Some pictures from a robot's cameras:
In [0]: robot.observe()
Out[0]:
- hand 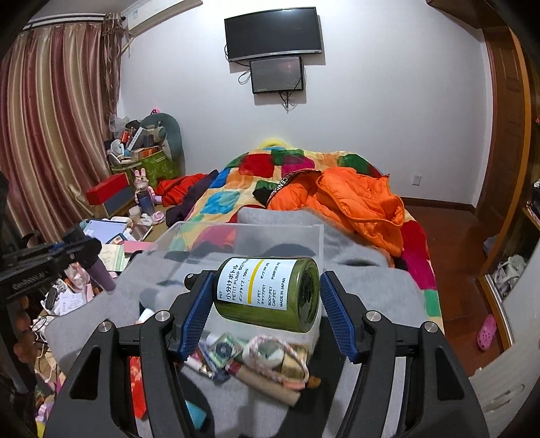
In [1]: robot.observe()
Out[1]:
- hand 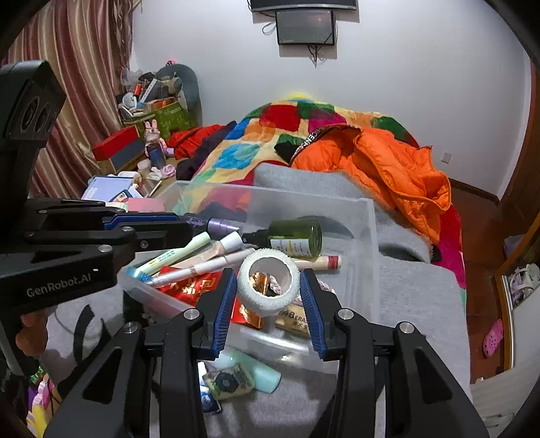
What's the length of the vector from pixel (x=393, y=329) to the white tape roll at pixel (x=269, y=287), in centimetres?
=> 13.5
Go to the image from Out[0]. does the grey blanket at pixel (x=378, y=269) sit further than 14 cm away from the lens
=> yep
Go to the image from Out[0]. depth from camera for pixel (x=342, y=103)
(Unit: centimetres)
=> 136.0
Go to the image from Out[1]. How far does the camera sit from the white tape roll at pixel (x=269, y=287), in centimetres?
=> 19.2
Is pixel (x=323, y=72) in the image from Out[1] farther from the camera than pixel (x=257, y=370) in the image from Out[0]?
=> yep
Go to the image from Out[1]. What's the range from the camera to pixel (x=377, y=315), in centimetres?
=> 10.5
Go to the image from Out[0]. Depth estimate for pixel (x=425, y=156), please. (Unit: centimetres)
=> 139.1
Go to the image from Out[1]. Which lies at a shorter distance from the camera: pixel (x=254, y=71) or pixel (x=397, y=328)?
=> pixel (x=397, y=328)
